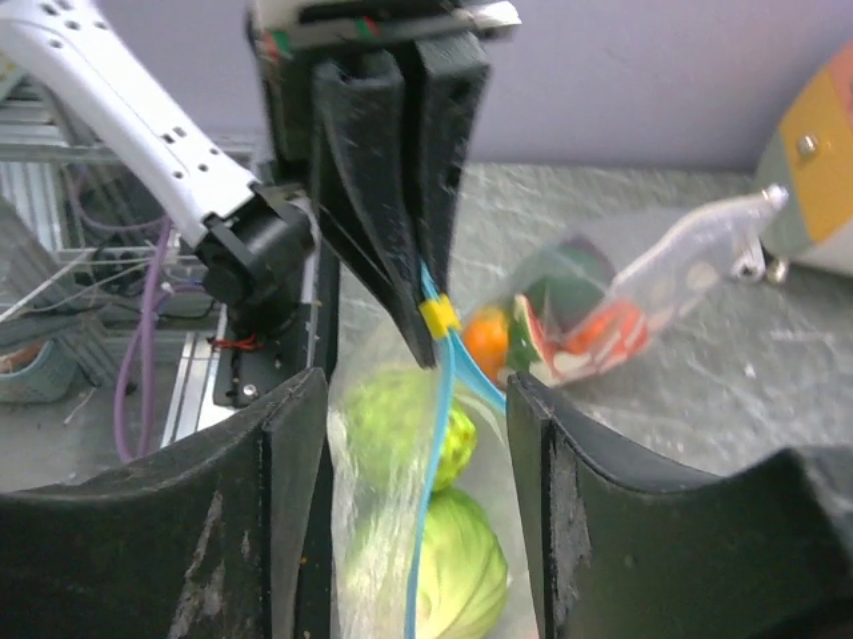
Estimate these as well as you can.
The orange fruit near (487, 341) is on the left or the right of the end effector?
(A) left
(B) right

B

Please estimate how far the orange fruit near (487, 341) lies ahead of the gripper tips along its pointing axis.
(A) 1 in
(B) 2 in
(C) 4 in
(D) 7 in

D

